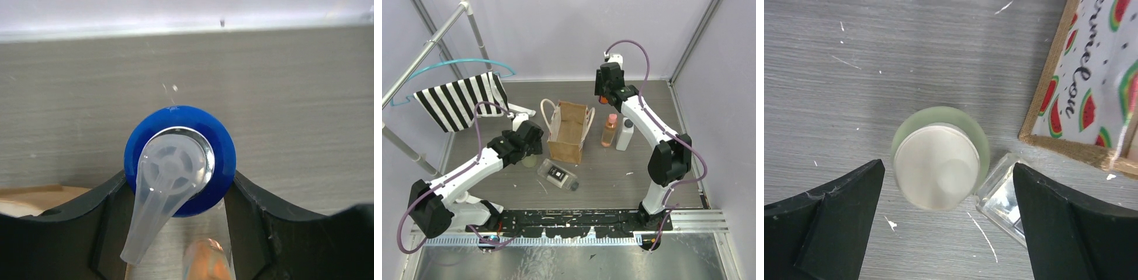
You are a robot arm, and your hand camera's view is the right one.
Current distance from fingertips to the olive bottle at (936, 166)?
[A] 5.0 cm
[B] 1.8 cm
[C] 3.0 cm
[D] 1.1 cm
[C] 3.0 cm
